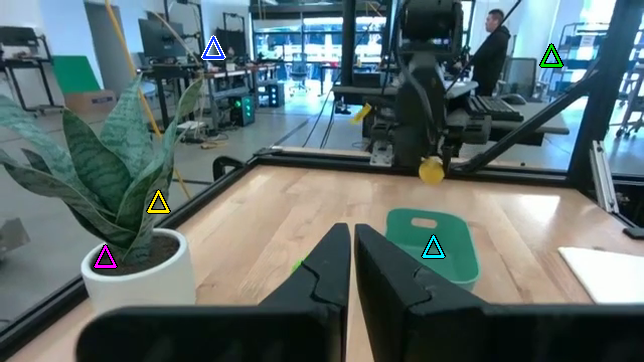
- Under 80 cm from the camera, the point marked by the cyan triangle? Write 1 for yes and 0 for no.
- 1
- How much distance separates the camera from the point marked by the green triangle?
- 407.8 cm
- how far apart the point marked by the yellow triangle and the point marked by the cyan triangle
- 35.1 cm
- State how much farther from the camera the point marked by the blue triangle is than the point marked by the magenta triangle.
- 417.0 cm
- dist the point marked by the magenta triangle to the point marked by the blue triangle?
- 479.6 cm
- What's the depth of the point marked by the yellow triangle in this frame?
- 32.1 cm
